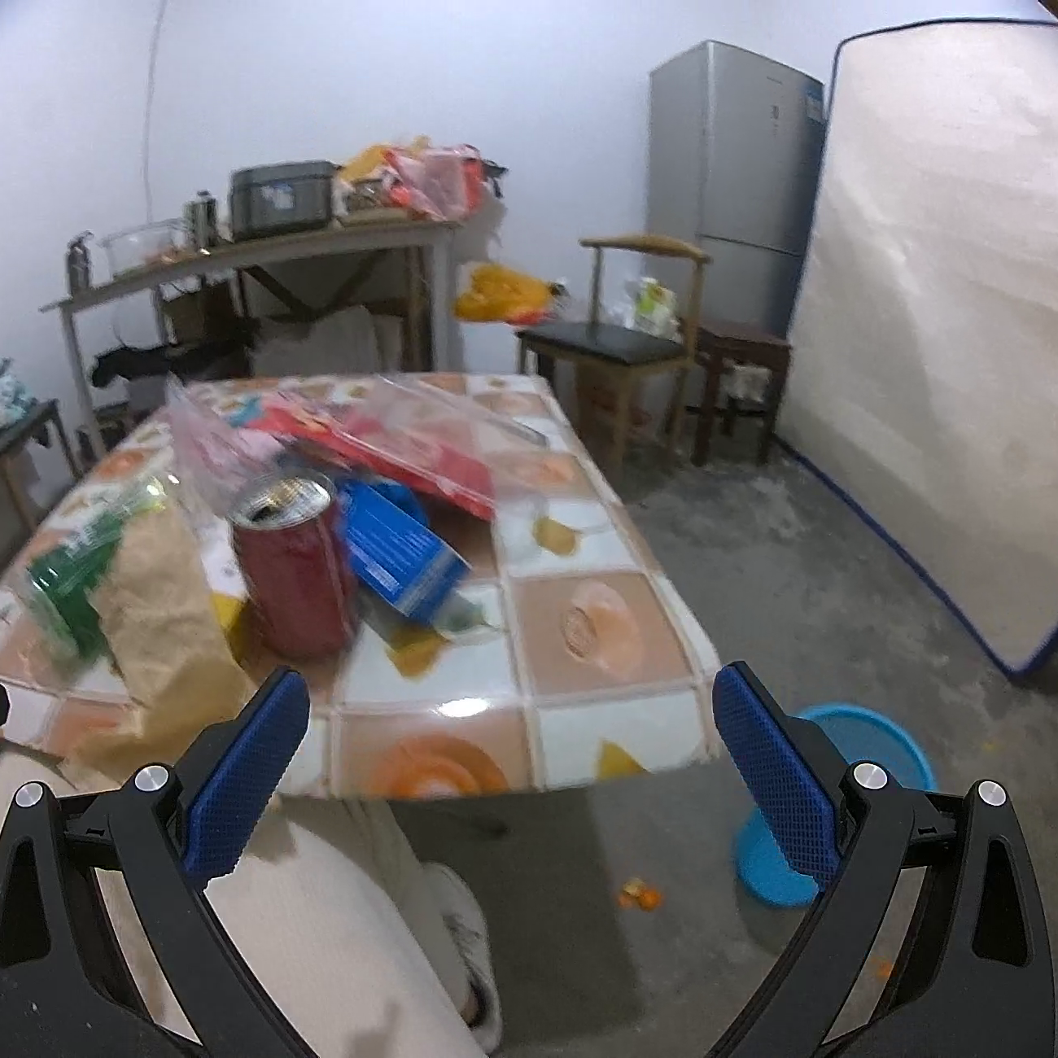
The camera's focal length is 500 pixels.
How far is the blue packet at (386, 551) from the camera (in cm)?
28.9
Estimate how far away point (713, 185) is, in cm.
141.0
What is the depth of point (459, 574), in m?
0.273
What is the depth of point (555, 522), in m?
0.373
